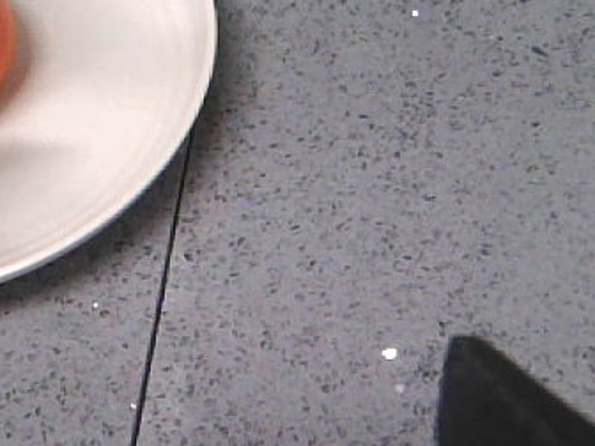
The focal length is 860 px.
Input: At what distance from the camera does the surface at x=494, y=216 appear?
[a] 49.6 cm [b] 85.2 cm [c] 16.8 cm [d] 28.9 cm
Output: d
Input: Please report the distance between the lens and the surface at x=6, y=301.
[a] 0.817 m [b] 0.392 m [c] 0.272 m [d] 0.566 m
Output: c
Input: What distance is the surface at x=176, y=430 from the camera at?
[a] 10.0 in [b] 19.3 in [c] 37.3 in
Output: a
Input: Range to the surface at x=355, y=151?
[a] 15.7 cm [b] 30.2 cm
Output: b
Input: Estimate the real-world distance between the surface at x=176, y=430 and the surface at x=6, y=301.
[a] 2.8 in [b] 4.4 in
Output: a
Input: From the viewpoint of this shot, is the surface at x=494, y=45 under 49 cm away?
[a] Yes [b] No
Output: a
